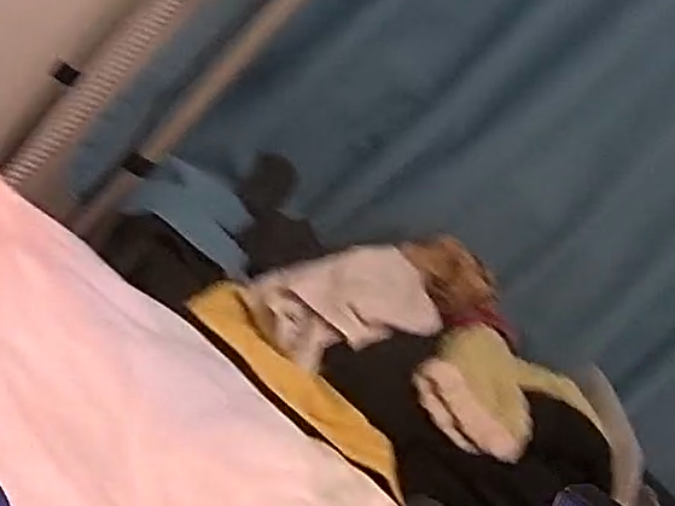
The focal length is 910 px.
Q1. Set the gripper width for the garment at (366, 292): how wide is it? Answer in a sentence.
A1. That'd be about 0.13 m.

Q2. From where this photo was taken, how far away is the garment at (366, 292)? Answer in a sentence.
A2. The camera is 1.25 m from the garment at (366, 292).

